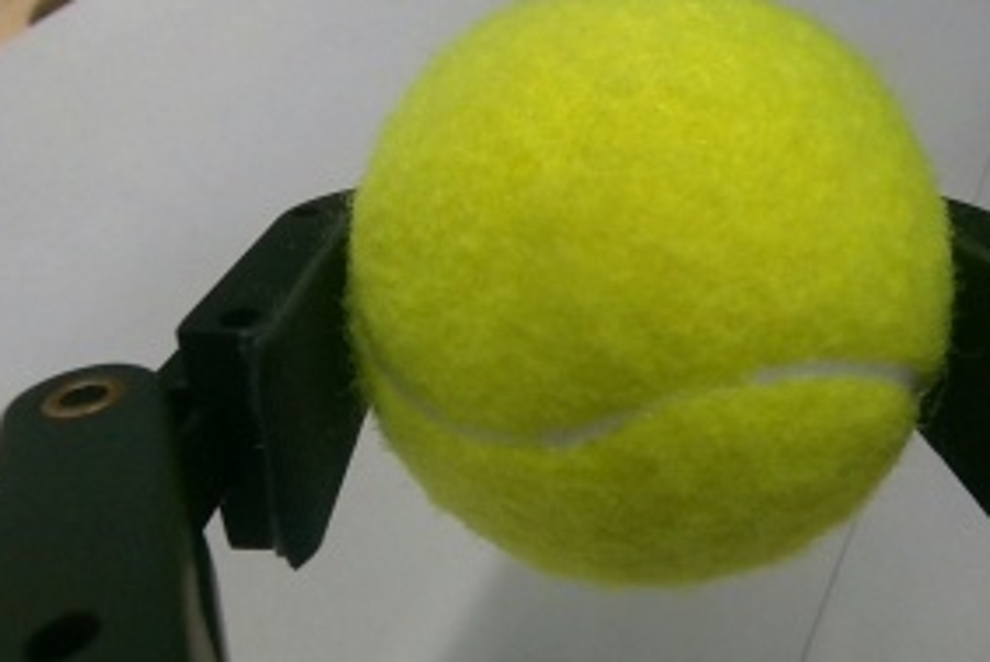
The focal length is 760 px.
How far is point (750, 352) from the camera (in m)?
0.07
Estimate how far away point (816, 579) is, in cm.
17.7
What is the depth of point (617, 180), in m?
0.07
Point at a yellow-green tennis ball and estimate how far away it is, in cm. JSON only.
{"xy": [648, 267], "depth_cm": 7.0}
